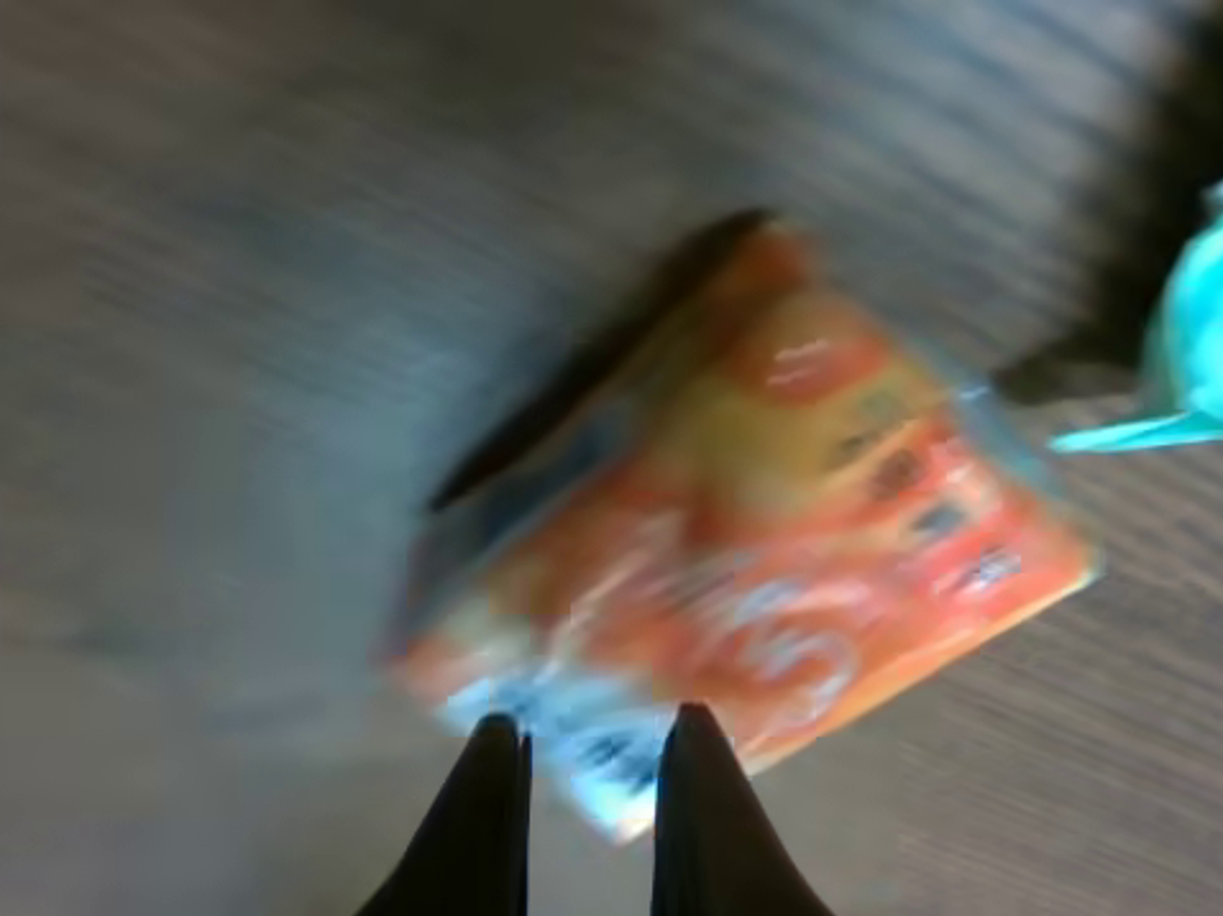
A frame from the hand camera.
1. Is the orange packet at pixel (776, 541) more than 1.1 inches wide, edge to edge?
yes
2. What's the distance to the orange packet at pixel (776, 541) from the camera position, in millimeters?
I'd say 89 millimeters.
